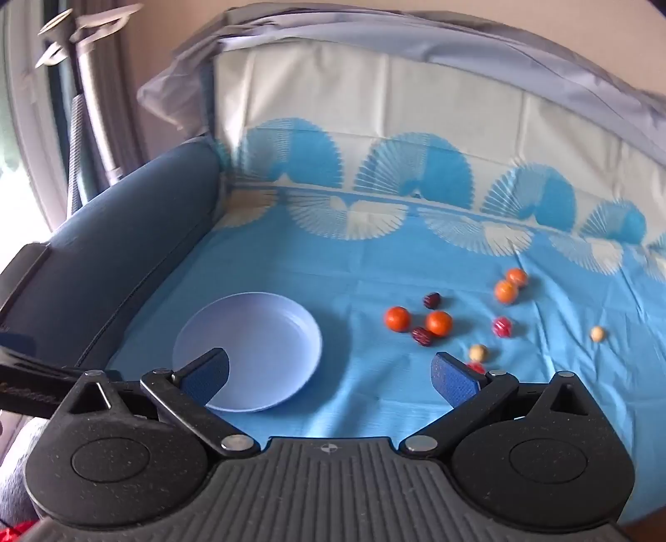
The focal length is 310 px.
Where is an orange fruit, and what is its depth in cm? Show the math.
Pixel: (438, 322)
Edge pixels: (426, 316), (451, 329)
Span in the image = √((451 − 426)² + (329 − 316)²) = 28 px
Real span ≈ 3.8 cm
Distance = focal length × real span / span in the image = 310 × 3.8 / 28 = 42.1 cm
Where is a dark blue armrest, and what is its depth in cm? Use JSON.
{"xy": [112, 254], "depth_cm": 38.3}
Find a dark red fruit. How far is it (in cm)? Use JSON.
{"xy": [421, 335], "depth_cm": 38.8}
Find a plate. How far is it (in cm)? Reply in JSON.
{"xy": [269, 337], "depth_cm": 40.0}
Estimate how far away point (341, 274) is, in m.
0.508
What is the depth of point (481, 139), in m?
0.550
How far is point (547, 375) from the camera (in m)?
0.331
